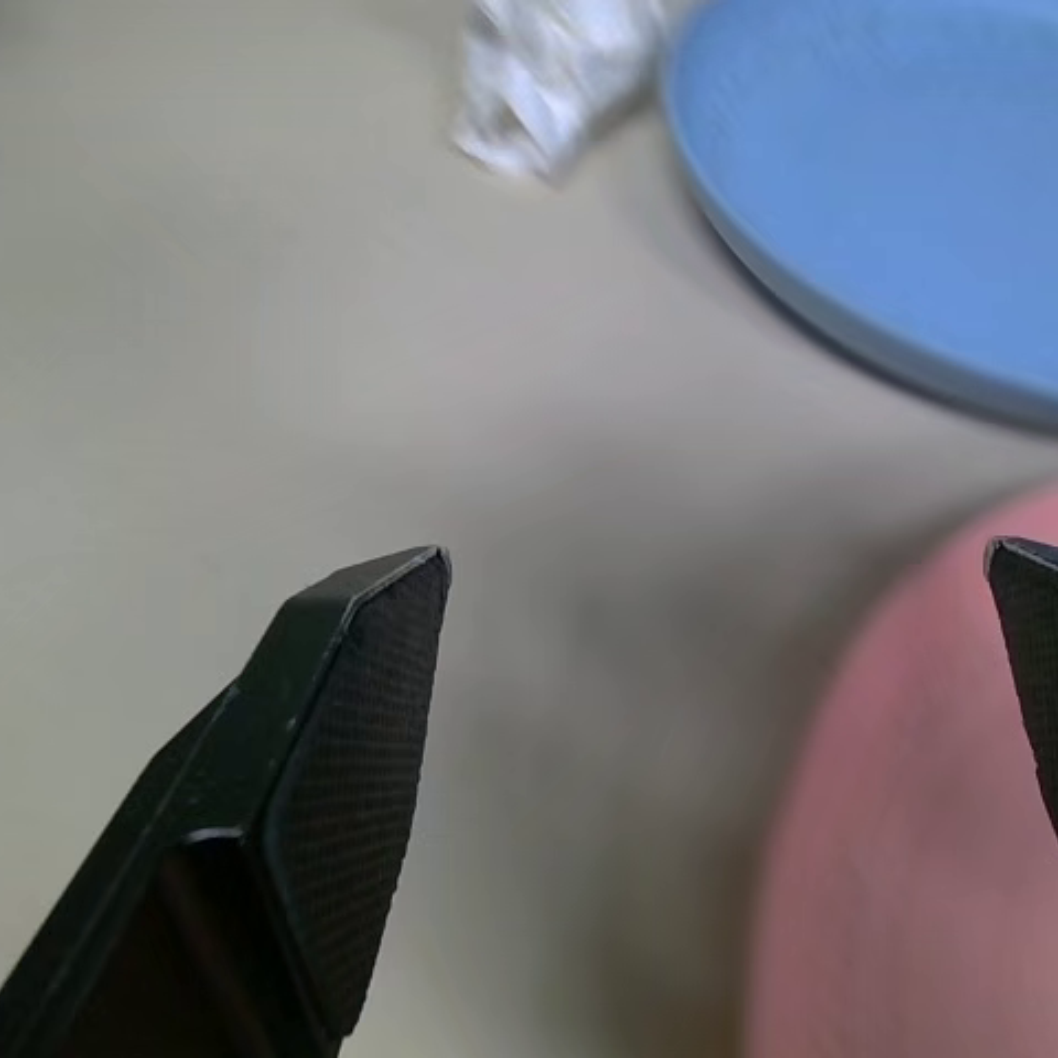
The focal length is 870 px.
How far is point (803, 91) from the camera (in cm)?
24.9
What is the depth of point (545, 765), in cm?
14.0
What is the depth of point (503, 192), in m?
0.224
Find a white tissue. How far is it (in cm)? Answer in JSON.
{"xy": [554, 67], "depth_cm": 21.7}
